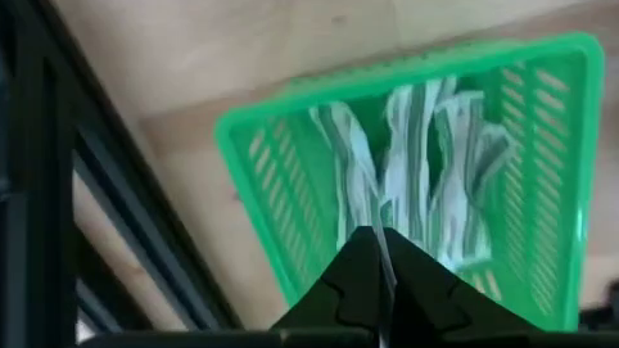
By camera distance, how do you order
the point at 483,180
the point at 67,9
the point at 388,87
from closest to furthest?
the point at 388,87
the point at 67,9
the point at 483,180

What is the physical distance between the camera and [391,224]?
7.37 inches

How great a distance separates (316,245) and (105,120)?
10.4cm

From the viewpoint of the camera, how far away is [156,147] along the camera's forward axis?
0.624ft

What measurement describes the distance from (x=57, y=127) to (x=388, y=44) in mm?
124

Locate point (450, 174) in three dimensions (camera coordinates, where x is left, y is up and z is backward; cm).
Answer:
(-6.1, 0.0, -17.6)

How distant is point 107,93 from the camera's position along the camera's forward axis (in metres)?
0.18

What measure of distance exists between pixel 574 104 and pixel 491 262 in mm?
115

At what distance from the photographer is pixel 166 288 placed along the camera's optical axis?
21.3cm

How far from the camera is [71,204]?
14.8cm

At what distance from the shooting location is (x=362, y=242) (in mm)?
94

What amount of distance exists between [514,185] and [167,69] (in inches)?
6.03

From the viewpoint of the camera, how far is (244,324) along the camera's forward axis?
25.7 cm

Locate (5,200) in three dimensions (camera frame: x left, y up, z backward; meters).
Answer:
(0.092, -0.008, -0.131)

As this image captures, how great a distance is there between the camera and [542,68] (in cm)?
12.7

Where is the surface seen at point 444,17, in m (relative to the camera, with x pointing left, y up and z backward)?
(-0.052, 0.059, -0.153)

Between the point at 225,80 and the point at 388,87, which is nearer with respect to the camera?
the point at 388,87

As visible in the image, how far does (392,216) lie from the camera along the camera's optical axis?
185 millimetres

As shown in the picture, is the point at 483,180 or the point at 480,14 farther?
the point at 483,180

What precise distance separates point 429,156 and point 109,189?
138mm

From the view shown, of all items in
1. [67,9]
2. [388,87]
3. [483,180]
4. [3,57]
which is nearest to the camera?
[388,87]

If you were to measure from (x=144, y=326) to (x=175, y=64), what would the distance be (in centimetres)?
16.1
